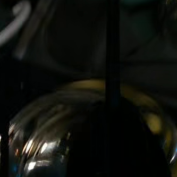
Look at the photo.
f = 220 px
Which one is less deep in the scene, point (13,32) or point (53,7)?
Point (13,32)
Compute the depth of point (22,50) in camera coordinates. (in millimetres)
Around 367 millimeters
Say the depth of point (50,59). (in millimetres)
Around 353 millimeters
